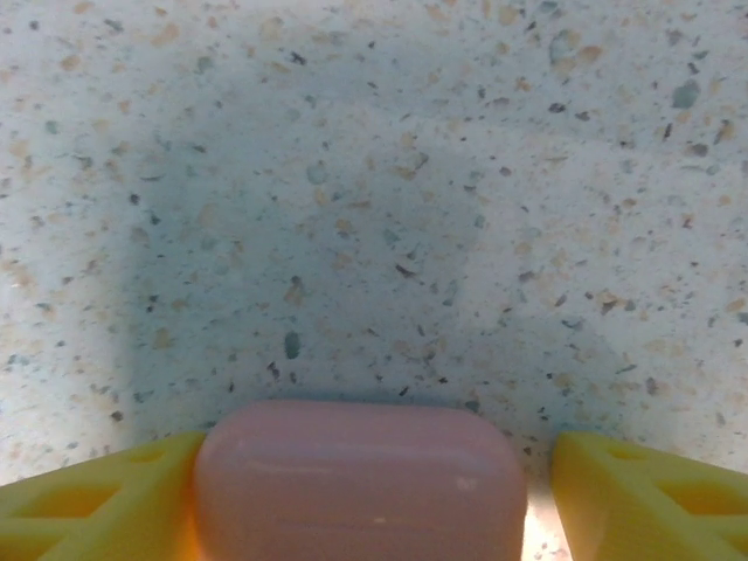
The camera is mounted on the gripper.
does the pale pink charging case at (362,491) fall within 0.3 inches of gripper tips
(Y/N)
N

